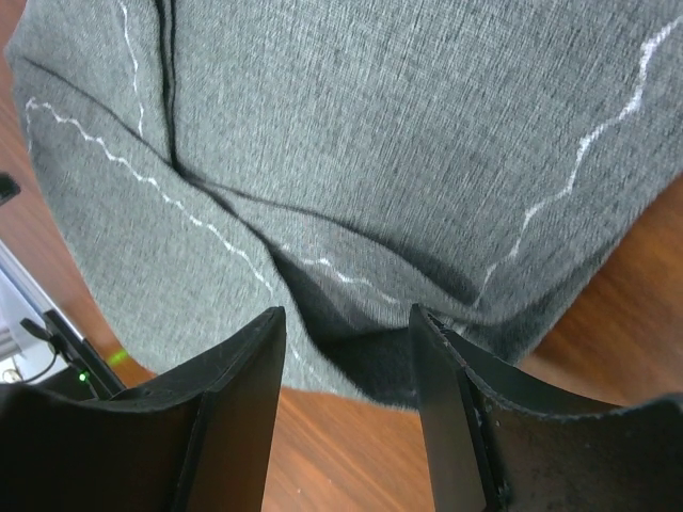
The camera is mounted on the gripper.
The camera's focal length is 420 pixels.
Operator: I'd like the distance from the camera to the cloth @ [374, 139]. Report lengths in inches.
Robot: 5.5 inches.
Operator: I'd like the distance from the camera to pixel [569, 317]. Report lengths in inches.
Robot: 5.0 inches.
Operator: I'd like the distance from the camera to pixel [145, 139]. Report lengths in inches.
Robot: 8.5 inches.
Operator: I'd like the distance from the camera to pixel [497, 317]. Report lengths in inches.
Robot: 5.4 inches.
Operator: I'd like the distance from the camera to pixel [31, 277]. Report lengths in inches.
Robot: 19.6 inches.
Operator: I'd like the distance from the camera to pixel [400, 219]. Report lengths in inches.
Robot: 5.8 inches.
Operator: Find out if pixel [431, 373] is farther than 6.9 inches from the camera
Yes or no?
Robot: No.
